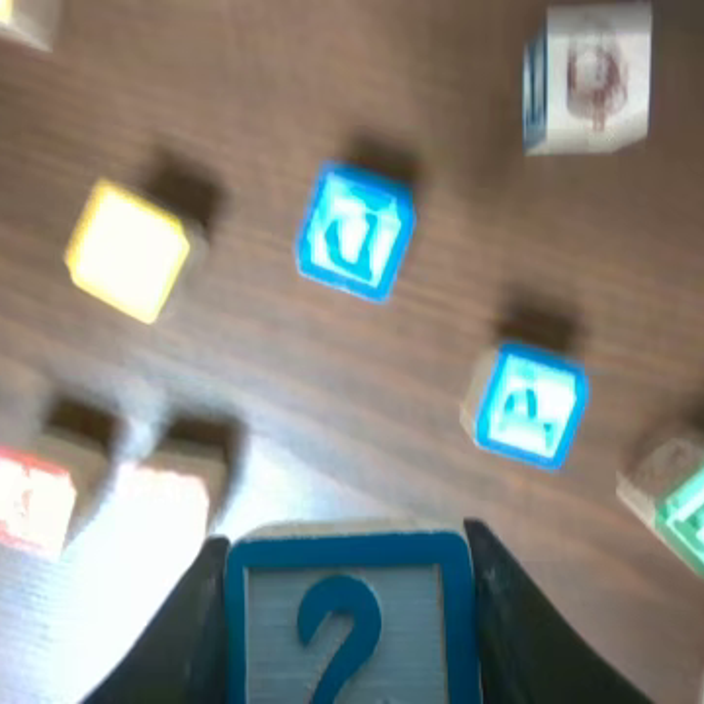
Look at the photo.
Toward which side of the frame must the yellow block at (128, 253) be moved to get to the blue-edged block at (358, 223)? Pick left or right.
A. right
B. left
A
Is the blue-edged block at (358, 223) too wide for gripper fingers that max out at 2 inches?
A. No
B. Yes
A
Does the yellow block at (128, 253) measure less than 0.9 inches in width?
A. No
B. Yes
A
